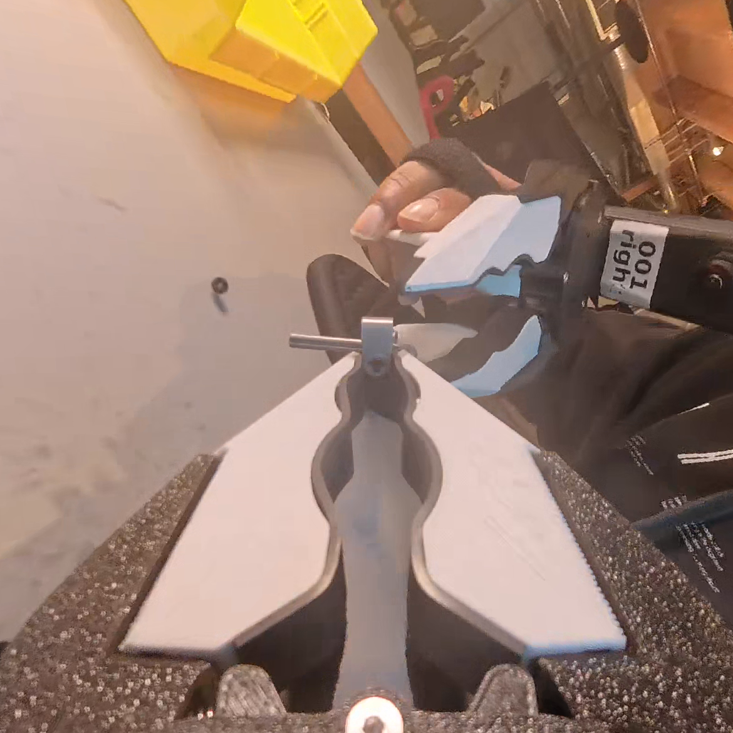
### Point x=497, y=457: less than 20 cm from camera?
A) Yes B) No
A) Yes

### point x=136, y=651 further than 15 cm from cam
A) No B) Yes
A) No

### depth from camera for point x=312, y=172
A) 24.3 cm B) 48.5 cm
B) 48.5 cm

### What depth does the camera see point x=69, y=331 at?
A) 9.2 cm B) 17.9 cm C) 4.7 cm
B) 17.9 cm

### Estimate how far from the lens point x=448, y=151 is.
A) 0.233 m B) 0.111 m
A) 0.233 m

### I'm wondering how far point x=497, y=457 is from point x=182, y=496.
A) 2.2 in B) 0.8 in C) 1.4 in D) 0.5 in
A) 2.2 in

